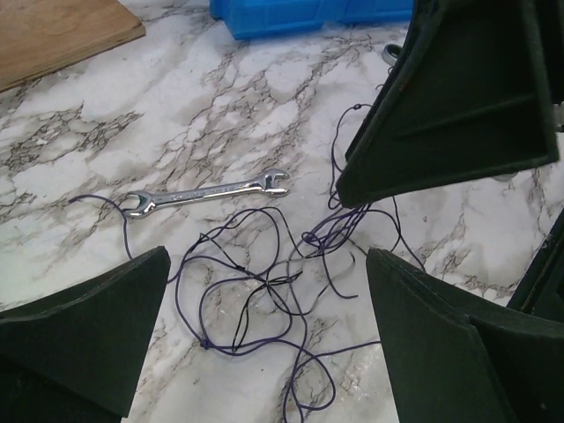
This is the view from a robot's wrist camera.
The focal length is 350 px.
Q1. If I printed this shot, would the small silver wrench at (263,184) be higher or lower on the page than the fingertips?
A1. higher

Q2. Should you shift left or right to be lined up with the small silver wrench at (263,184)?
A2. left

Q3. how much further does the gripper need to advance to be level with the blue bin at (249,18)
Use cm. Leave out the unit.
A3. 33.1

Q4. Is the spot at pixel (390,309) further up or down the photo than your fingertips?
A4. down

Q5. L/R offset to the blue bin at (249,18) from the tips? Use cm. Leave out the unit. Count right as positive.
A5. -3.2

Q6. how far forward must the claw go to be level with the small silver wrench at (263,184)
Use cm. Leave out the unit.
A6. 15.0

